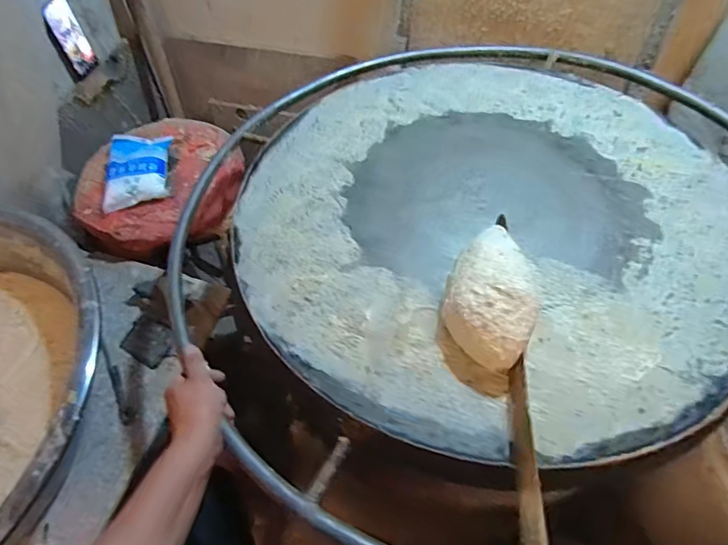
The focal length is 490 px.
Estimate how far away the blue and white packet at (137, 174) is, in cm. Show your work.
Opposite edges: (121, 134), (121, 210)
Actual size ≈ 14.2 cm
Size in the image = 210 - 134 = 76 px
Distance from the camera = focal length × actual size / size in the image = 490 × 14.2 / 76 = 91.6 cm
